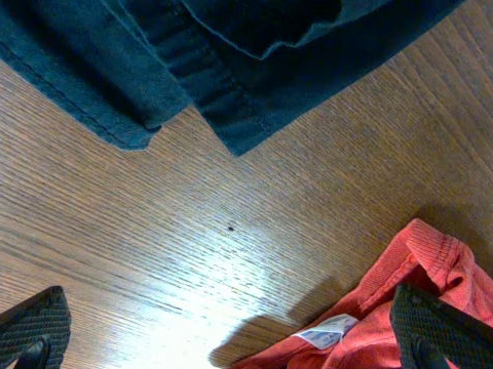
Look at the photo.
Input: Which half of the photo could you skip when looking for the part of the dark navy garment near (127, 59), right or left?
Output: Right.
Input: Someone sees this photo reflected in a mirror. Which half, right or left, should they look at to find the part of the dark navy garment near (127, 59)?
Output: Right.
